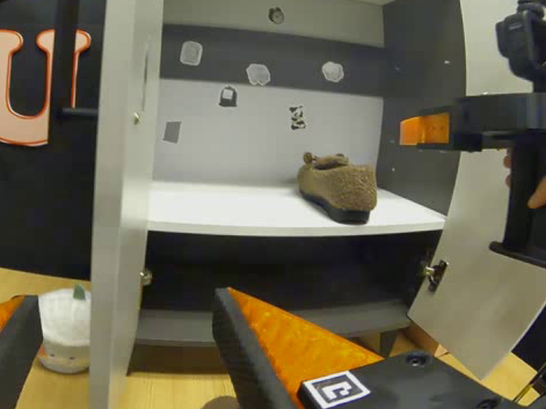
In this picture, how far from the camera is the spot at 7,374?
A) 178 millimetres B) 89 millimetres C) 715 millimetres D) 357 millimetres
B
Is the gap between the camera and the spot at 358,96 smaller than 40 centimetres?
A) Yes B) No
B
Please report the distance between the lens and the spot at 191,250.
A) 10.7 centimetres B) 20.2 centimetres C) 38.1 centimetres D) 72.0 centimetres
D
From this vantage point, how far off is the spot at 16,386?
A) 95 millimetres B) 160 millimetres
A
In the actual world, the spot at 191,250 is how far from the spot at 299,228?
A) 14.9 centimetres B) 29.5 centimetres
B
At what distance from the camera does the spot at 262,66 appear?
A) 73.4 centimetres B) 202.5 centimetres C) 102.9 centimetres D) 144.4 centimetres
A
